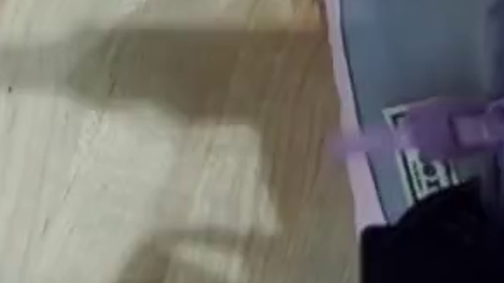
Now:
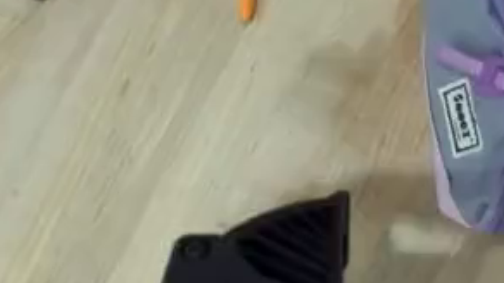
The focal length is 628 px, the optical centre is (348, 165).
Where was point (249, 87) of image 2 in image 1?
[11, 120]
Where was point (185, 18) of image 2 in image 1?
out of view
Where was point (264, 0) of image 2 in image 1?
out of view
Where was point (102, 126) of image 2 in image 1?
out of view
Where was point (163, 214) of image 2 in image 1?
out of view
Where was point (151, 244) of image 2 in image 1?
out of view
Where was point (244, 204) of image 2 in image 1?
out of view
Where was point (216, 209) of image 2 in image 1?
out of view
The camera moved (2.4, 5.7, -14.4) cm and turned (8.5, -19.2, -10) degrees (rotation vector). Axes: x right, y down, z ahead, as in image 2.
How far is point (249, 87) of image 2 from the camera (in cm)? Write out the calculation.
In image 1: (11, 120)
Lens distortion: small
Corrected for the turn = (11, 120) rotated by (-8.5, 19.2, 10) degrees = (252, 179)
Parallax in y = 179 - 87 = 92 px
Pixels from centre = 179 - 165 = 14 px
Depth = (focal length * move down - pixels from centre * move ahead) / parallax = (628 * 5.7 - 14 * (-14.4)) / 92 = (3579.6 - (-201.6)) / 92 = 3781.2 / 92 = 41.1 cm
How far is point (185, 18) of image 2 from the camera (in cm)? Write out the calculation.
In image 1: out of view, so can't triangulate
Depth by eye ~ 41.9 cm
